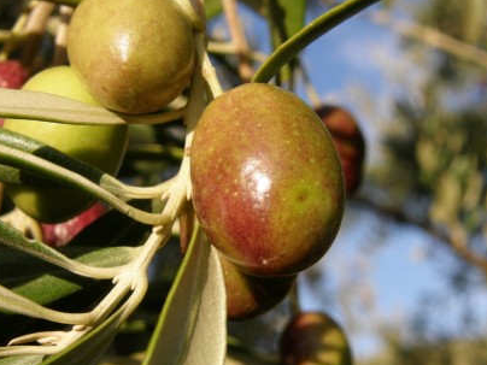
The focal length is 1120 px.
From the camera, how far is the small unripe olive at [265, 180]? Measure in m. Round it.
Approximately 0.12 meters.
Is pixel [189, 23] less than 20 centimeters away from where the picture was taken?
Yes.
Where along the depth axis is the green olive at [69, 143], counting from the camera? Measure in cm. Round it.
Approximately 15 centimeters.
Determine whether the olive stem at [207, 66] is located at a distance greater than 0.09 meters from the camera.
Yes.
